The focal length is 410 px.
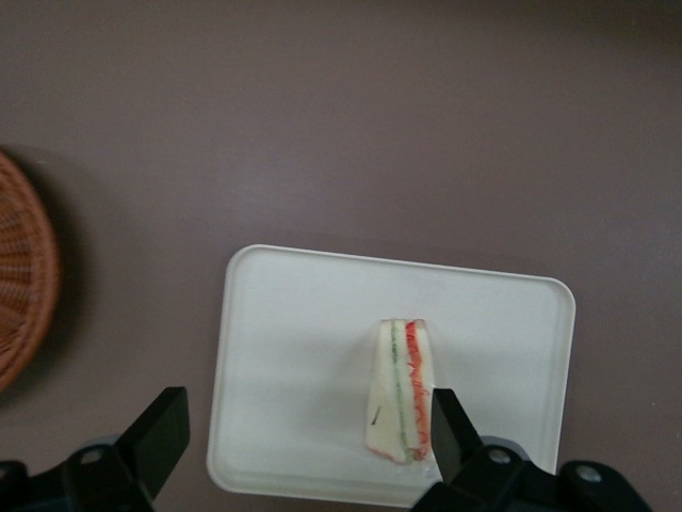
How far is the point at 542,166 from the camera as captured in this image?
17.83 inches

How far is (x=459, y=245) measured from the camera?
1.479 ft

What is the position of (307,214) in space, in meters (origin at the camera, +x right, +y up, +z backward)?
(-0.039, 0.050, -0.445)

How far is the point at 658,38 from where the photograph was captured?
0.46 meters

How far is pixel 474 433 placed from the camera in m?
0.12

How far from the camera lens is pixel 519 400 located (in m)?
0.45

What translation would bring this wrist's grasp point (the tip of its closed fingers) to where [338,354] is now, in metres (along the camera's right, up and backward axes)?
(0.006, -0.048, -0.283)

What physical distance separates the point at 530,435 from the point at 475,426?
6.2cm

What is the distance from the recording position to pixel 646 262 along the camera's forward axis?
45.8cm

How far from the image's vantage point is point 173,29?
43.9cm

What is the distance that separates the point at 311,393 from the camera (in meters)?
0.45

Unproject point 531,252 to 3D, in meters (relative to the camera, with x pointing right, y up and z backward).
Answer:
(0.206, 0.010, -0.453)

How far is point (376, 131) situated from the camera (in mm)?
447

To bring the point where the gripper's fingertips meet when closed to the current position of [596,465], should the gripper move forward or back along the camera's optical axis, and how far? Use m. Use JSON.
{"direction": "back", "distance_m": 0.067}

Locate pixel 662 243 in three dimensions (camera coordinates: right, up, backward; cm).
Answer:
(35.5, 2.0, -45.8)

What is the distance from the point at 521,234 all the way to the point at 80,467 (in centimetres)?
44.6

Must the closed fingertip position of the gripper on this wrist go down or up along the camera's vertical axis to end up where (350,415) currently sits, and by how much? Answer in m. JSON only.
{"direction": "down", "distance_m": 0.114}

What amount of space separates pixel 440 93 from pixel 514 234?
0.569ft

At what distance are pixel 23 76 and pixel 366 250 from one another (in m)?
0.40

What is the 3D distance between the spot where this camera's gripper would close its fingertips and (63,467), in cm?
8.4

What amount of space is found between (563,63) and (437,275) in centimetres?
27.3

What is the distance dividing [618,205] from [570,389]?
0.21 m
